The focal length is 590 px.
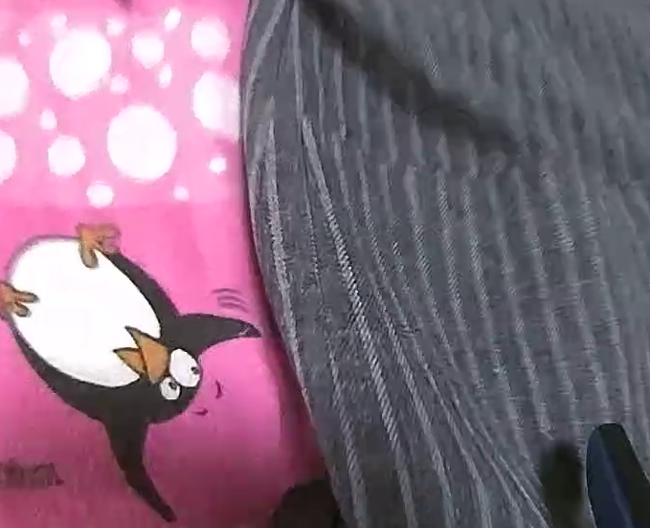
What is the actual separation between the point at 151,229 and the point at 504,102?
98mm

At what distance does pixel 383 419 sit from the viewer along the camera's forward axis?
4.22 inches

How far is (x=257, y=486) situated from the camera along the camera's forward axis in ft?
0.345

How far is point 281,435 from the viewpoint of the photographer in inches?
4.41

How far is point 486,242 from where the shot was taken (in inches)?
5.30

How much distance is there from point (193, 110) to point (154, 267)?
0.047m

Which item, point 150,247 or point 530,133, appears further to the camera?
point 530,133

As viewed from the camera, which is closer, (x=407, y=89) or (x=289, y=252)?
(x=289, y=252)

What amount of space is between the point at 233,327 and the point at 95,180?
0.049m

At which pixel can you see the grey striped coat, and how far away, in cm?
(549,209), 14.0 cm

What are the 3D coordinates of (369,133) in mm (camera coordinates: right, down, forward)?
(10, -33, 149)

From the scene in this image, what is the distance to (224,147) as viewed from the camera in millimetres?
145

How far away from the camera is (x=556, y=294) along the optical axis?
0.128 m

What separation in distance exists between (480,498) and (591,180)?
0.092 m

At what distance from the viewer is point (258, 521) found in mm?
102

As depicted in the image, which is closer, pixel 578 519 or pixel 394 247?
pixel 578 519

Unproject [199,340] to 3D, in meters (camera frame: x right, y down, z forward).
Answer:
(-0.026, 0.015, 0.118)

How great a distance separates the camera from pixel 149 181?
13.4 centimetres
